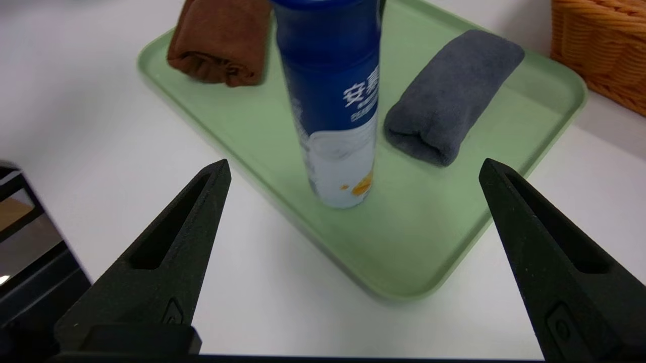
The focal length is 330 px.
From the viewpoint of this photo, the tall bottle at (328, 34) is 11.9 cm away.
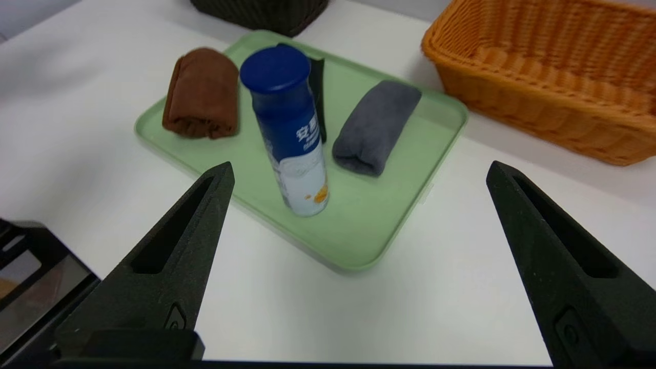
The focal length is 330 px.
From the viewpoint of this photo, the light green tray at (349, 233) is 34.9 cm away.
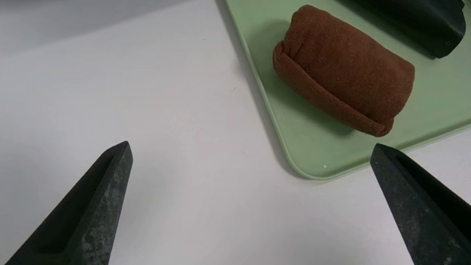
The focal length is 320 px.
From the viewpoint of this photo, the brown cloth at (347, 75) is 26.5 cm away.
